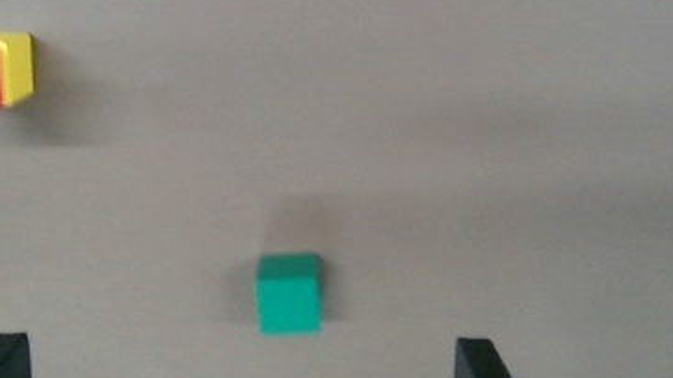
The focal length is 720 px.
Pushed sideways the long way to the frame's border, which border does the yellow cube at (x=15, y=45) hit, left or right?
right
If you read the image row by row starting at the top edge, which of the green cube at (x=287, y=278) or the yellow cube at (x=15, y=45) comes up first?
the yellow cube
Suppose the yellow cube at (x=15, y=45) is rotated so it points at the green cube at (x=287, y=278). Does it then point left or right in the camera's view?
right
